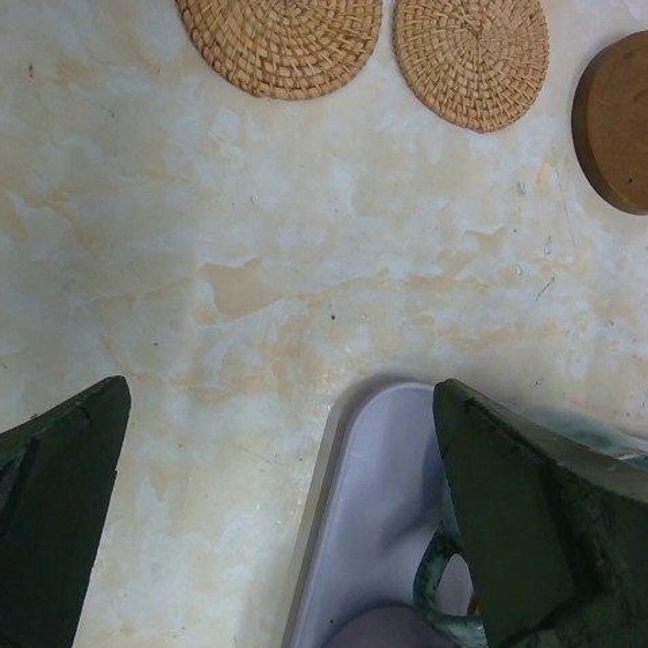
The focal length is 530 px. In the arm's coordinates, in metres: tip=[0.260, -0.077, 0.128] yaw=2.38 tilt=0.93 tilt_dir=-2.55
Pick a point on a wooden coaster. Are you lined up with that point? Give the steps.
Wooden coaster: at (639, 100)
Where the gripper would land, going straight down: (220, 370)
Offset right in the image ≈ 0.253 m
Offset up in the image ≈ 0.159 m
Image right, in the arm's axes = (cos(yaw), sin(yaw)) = (cos(2.38), sin(2.38)) = (-0.724, 0.690)
Image up, in the arm's axes = (-sin(yaw), cos(yaw)) = (-0.690, -0.724)
Move = offset right × image right + offset up × image up = 0.253 × (-0.724, 0.690) + 0.159 × (-0.690, -0.724) = (-0.293, 0.059) m
New position = tip + move = (0.260, -0.077) + (-0.293, 0.059) = (-0.033, -0.018) m
Distance to move = √((-0.293)² + 0.059²) = 0.299 m
Lined up (within 0.02 m)? 0.299 ≥ 0.02, so no
